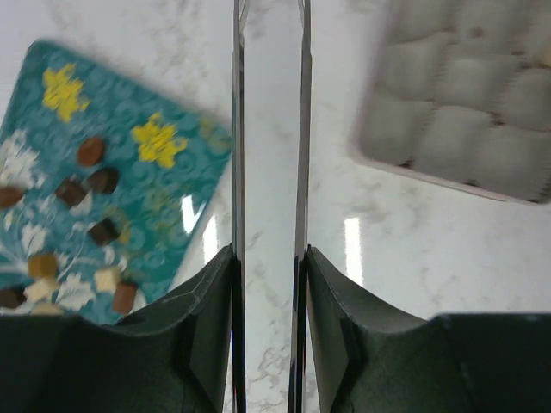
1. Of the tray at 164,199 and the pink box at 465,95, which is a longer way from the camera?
Between the tray at 164,199 and the pink box at 465,95, the one lying at greater depth is the tray.
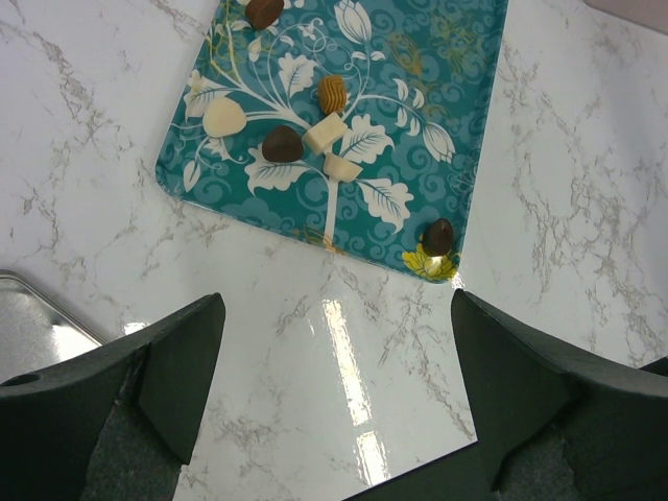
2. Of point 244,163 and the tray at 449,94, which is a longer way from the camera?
Between point 244,163 and the tray at 449,94, the one lying at greater depth is the tray at 449,94.
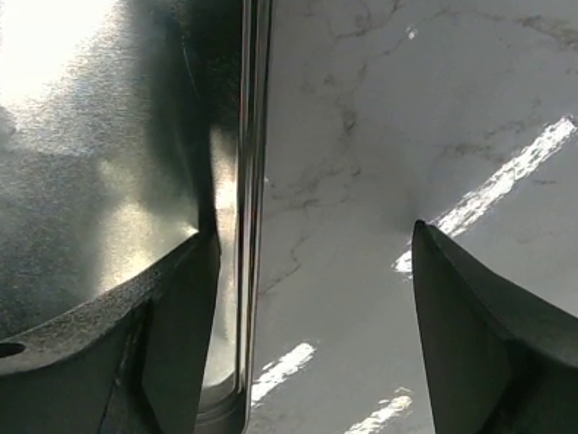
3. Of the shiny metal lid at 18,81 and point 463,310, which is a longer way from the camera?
Between the shiny metal lid at 18,81 and point 463,310, the one lying at greater depth is the shiny metal lid at 18,81.
